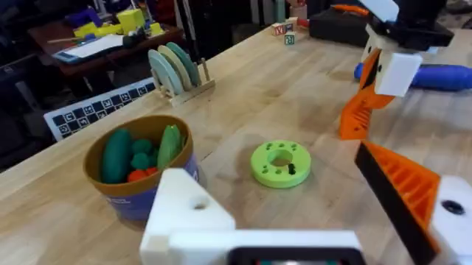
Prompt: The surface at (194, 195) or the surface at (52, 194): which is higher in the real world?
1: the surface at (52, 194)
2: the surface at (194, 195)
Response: 2

